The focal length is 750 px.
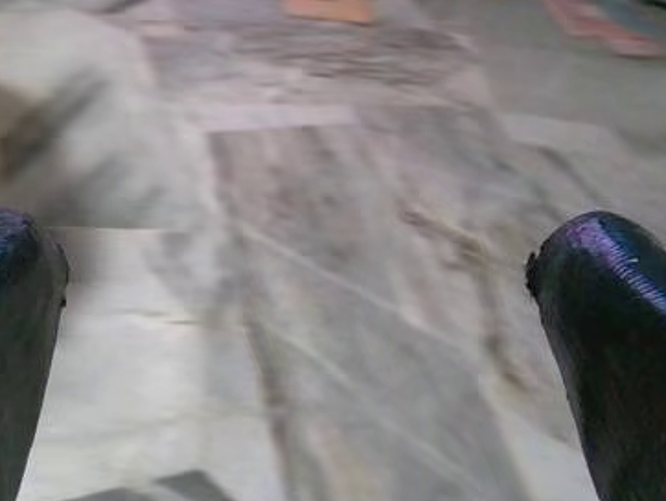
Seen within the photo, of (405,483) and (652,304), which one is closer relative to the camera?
(652,304)

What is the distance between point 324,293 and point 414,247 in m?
0.198

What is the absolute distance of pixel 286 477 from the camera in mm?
908

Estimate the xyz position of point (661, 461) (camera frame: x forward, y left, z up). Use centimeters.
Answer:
(7.9, -3.2, -2.1)

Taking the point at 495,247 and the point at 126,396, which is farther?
the point at 495,247

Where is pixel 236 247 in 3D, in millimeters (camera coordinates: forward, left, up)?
(1149, 152, 5)

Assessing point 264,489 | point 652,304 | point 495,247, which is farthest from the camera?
point 495,247

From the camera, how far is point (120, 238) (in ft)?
3.626

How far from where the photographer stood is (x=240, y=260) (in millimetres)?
1133

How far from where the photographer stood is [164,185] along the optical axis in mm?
1207

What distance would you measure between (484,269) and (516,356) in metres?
0.168

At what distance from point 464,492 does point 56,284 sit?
36.47 inches

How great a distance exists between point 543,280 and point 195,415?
87.9 cm

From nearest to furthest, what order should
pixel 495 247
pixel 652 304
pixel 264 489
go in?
pixel 652 304 → pixel 264 489 → pixel 495 247

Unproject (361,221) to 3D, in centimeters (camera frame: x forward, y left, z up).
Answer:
(125.3, -4.5, 4.9)

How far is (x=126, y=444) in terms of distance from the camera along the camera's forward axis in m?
0.885

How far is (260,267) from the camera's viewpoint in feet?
3.707

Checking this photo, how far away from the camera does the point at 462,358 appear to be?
3.611ft

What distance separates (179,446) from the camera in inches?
35.44

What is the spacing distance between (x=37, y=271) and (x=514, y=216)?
1316mm

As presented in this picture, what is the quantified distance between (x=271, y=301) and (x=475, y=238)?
1.297ft

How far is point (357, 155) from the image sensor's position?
1373mm
